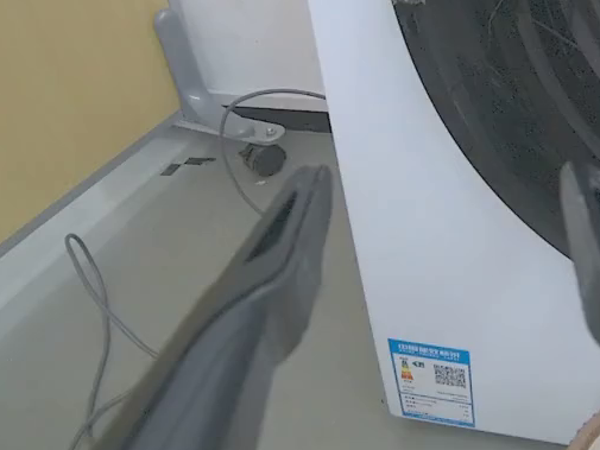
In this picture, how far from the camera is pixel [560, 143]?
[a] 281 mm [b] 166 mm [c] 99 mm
[a]
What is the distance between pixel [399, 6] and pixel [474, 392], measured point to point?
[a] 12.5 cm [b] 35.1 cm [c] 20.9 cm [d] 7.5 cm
[b]
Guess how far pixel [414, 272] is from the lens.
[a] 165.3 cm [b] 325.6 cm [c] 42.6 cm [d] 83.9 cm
[c]
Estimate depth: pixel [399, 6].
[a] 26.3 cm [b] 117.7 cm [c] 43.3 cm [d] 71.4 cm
[a]
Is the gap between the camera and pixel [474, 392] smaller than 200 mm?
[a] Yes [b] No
[b]
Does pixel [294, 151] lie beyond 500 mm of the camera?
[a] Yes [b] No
[a]
